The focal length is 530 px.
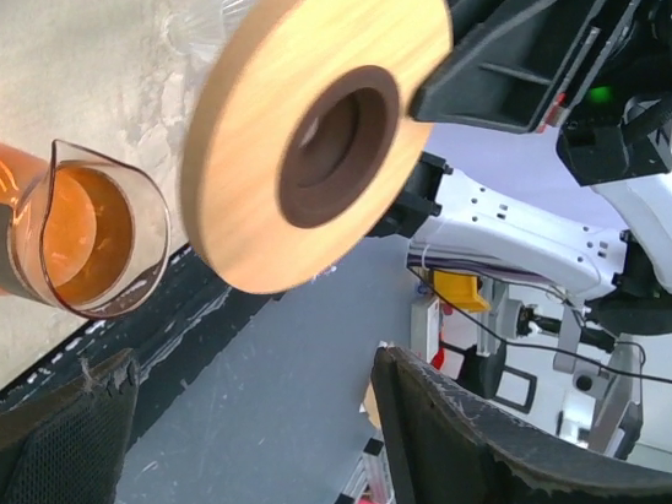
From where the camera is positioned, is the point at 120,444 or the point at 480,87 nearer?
the point at 120,444

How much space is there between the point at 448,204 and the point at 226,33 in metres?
0.259

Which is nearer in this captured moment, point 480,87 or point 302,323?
point 480,87

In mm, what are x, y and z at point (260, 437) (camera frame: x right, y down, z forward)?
(-86, 209, 582)

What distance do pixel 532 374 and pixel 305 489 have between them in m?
2.139

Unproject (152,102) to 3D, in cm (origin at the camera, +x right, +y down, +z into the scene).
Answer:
(-14.2, -11.6, 40.1)

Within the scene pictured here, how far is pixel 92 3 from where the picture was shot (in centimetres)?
34.5

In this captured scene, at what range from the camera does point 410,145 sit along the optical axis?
0.716 feet

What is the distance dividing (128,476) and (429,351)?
2.201 ft

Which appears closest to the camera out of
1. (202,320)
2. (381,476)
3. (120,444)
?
(120,444)

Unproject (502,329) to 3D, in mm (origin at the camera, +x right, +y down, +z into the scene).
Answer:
(466, 220, 1522)

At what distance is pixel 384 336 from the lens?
87.5cm

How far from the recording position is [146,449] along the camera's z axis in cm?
42.7

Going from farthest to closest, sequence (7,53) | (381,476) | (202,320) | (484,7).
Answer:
(381,476) → (202,320) → (7,53) → (484,7)

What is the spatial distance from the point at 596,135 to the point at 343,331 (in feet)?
1.526

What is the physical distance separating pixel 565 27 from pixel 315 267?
0.481 feet

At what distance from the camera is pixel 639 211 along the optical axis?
41.8 centimetres

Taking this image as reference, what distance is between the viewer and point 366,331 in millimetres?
811

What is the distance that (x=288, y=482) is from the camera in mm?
654

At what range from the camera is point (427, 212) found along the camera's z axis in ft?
1.690

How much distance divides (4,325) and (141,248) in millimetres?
131

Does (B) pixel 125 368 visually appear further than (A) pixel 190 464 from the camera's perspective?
No

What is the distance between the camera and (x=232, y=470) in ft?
1.774
